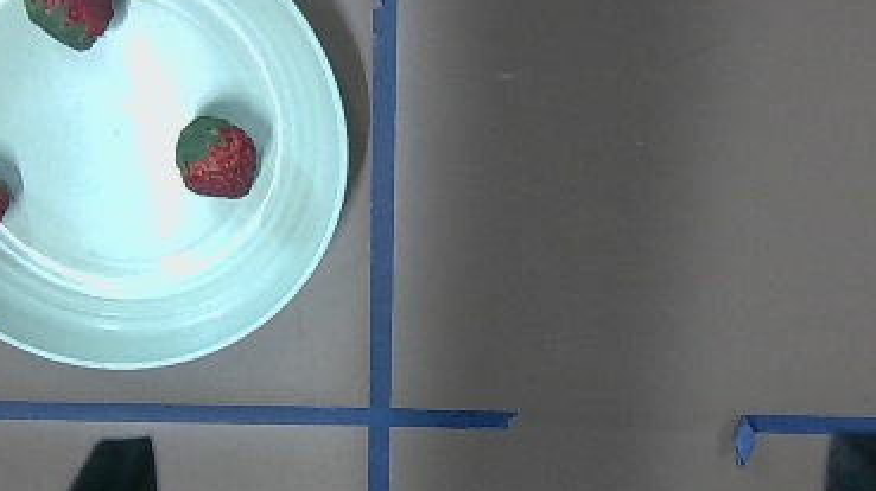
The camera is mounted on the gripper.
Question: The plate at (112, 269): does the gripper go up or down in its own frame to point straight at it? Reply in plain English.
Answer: Move down.

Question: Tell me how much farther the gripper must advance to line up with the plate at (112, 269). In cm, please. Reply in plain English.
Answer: The plate at (112, 269) is 31.0 cm ahead.

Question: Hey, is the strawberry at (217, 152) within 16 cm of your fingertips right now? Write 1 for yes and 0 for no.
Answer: 0

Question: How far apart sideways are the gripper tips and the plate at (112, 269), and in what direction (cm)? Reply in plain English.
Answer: 14.5 cm left, roughly.

